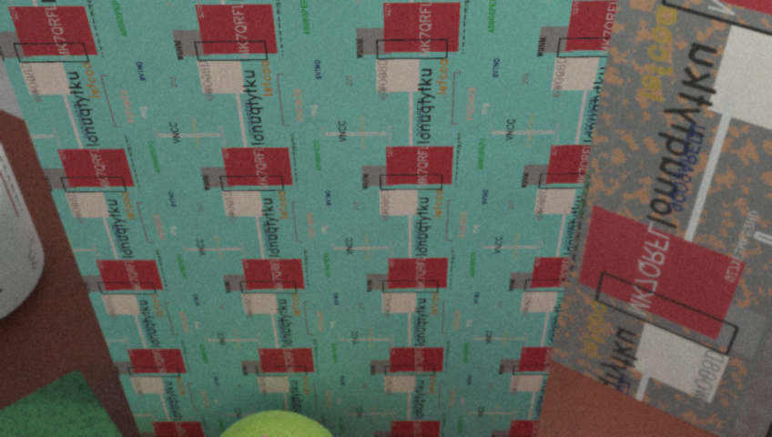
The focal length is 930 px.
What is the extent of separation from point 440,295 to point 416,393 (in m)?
0.07

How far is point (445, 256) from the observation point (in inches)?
13.73

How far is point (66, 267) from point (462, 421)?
24.2 centimetres

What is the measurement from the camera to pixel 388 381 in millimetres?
406

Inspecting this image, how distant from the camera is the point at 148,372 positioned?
40.2 cm

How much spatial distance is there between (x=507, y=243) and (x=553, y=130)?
0.06m

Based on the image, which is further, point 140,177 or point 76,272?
point 76,272

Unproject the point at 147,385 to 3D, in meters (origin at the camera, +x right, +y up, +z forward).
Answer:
(-0.104, -0.073, 0.408)

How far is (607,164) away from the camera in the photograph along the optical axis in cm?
57.3

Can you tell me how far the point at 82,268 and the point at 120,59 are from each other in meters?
0.10

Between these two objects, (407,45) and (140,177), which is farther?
(140,177)

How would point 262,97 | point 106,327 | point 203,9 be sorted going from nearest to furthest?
point 203,9 < point 262,97 < point 106,327

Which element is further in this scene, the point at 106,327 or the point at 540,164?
the point at 106,327

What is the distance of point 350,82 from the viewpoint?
0.958ft

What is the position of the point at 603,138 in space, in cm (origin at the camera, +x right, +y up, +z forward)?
(13.1, 4.8, 56.3)

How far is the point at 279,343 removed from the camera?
387mm

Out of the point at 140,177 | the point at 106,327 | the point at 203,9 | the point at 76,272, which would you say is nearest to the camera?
the point at 203,9

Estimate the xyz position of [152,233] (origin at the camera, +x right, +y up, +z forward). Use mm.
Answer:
(-85, -5, 341)

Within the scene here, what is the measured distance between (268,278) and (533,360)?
4.71 inches

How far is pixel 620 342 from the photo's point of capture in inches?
26.36

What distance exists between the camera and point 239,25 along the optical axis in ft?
0.91

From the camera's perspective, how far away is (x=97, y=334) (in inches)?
19.18

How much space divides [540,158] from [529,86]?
0.101 feet
